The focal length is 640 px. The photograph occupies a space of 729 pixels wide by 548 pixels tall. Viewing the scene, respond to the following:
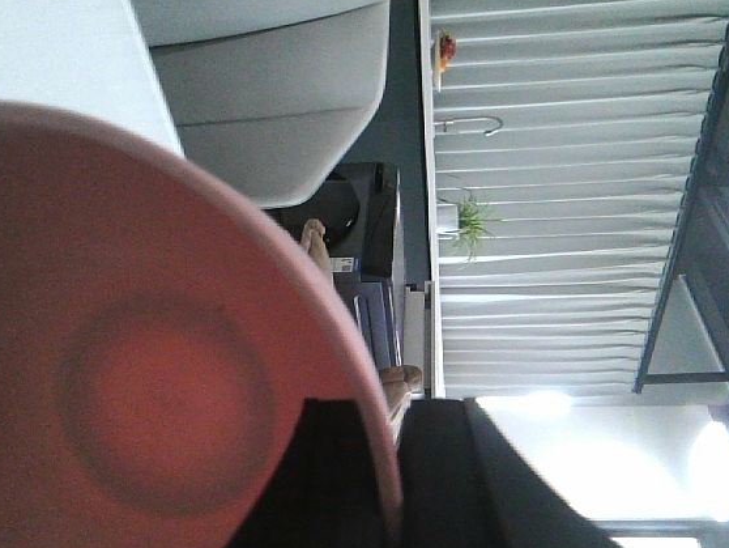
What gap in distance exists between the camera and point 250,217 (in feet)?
0.343

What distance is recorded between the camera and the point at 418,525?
8.4 cm

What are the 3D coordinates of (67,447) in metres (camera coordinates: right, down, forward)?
(-0.078, 0.045, 0.171)

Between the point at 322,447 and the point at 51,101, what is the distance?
1.245 ft

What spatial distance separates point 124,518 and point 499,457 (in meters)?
0.121

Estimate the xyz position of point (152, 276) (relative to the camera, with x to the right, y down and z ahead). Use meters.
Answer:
(-0.051, 0.001, 0.156)

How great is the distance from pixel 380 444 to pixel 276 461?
0.075 meters

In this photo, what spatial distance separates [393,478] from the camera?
93mm

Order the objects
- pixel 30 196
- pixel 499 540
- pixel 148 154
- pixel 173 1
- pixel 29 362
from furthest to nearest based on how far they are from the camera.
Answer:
1. pixel 173 1
2. pixel 29 362
3. pixel 30 196
4. pixel 148 154
5. pixel 499 540

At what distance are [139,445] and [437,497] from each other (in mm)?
108

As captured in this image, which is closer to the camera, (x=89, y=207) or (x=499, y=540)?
(x=499, y=540)

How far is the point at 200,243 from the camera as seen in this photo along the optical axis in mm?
143

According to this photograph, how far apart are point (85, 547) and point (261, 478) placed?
0.163 ft

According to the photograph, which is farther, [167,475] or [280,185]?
[280,185]

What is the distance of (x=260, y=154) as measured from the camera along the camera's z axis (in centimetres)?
104.9

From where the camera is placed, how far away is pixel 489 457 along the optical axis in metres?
0.092

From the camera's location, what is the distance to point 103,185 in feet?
0.436

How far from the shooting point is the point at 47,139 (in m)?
0.121

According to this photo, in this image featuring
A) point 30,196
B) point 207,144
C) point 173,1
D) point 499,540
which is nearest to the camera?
point 499,540

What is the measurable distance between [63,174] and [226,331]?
5.2 centimetres

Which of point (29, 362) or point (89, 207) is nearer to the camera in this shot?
point (89, 207)

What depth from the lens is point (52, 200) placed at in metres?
0.138

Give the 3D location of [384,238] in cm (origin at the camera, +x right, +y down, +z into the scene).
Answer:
(5.8, -10.0, 182.2)
